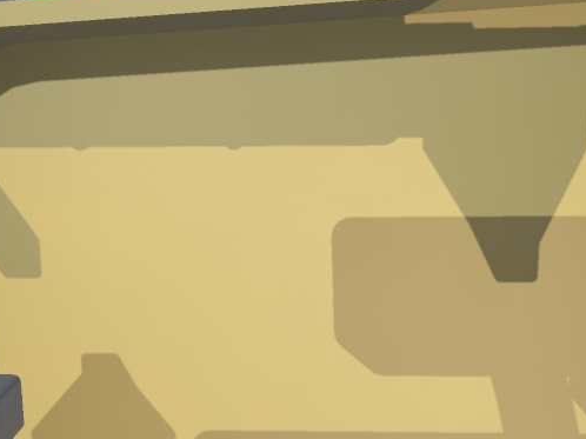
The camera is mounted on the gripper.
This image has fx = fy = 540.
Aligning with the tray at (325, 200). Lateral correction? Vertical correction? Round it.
Right: 0 centimeters, up: 3 centimeters.
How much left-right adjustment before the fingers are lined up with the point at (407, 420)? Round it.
Right: 3 centimeters.
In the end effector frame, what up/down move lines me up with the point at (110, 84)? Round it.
Up: 6 centimeters.
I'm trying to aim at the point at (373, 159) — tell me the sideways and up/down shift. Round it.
Right: 2 centimeters, up: 4 centimeters.
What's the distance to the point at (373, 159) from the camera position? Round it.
13 centimeters.
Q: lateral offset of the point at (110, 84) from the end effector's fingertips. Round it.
Left: 5 centimeters.
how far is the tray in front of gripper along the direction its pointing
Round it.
3 centimeters.
